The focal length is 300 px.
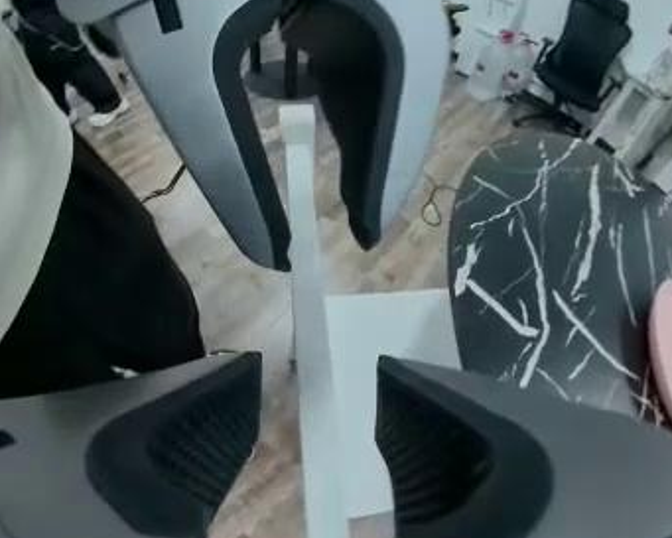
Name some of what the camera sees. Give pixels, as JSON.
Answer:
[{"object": "panel", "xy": [324, 505]}]

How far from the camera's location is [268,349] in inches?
36.90

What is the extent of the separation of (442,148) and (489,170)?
1.273 metres

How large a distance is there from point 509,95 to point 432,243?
5.794 ft

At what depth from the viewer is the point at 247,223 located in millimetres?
107

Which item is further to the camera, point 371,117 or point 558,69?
point 558,69

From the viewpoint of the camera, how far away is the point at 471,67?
1.957 m

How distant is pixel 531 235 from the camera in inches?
14.43

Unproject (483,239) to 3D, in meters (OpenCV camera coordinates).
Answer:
(0.184, -0.032, 0.351)

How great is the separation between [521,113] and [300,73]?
1.723m

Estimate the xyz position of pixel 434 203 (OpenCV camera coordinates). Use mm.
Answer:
(455, -289, 1313)

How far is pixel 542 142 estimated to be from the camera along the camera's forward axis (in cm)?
48.9

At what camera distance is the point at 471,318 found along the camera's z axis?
30.2 cm

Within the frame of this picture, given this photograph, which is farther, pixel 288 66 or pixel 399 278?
pixel 288 66

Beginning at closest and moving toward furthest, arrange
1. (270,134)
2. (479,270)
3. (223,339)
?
(479,270)
(223,339)
(270,134)

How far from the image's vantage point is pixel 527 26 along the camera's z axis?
63.79 inches

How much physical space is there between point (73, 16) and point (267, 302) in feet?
3.220

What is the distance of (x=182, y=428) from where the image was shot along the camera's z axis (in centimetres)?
5.0
